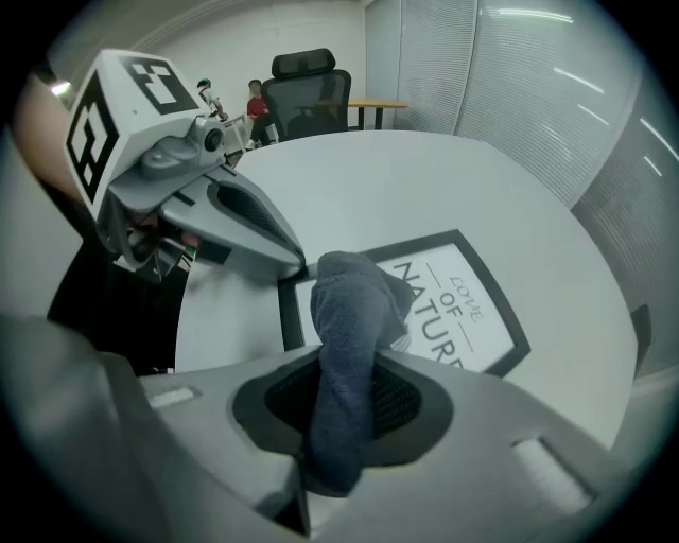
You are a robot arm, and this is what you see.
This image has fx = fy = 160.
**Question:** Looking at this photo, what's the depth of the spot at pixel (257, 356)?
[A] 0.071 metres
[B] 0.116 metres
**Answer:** B

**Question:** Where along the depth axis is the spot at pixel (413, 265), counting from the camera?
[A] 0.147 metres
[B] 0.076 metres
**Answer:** A

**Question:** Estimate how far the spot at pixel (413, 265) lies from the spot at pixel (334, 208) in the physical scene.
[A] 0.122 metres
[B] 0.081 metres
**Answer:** A

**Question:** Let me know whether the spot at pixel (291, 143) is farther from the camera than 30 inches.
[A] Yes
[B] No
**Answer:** B

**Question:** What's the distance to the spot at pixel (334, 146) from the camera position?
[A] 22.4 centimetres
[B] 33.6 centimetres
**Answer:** B

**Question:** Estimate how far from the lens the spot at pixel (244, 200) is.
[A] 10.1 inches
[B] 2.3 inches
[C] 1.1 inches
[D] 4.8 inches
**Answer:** D

